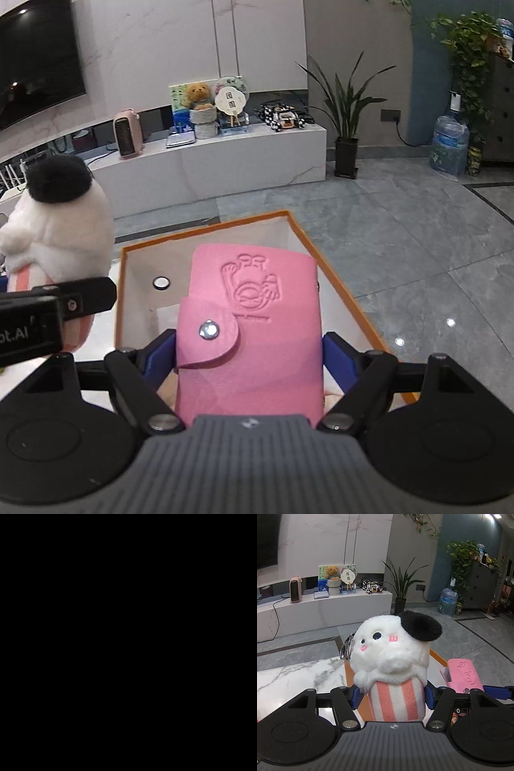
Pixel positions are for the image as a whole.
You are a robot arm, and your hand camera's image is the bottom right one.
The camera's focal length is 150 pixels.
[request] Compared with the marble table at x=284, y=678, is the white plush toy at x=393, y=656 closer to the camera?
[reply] Yes
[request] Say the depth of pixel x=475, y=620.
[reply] 2.172 m
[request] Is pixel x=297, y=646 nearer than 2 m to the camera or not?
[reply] Yes
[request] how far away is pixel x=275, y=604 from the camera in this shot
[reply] 1.115 m
